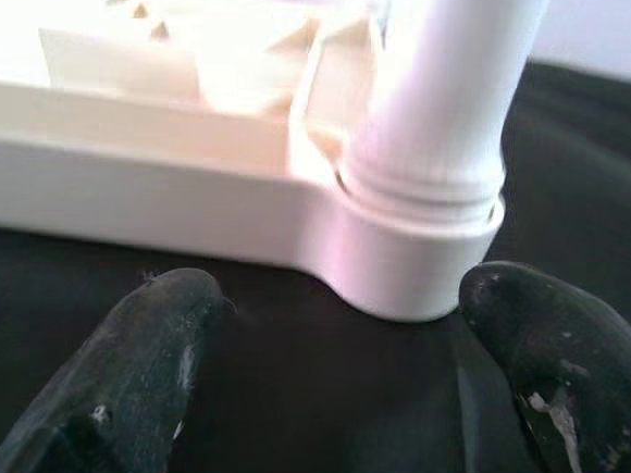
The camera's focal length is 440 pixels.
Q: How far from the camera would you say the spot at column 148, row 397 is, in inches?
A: Around 2.5 in.
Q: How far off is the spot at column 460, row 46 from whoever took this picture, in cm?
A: It's roughly 11.0 cm from the lens.
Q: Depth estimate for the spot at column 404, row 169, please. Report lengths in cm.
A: Maybe 12.2 cm.
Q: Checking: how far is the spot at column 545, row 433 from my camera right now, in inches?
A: Maybe 2.8 in.
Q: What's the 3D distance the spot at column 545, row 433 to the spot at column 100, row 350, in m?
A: Approximately 0.070 m.
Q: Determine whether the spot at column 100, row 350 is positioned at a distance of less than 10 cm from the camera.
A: yes
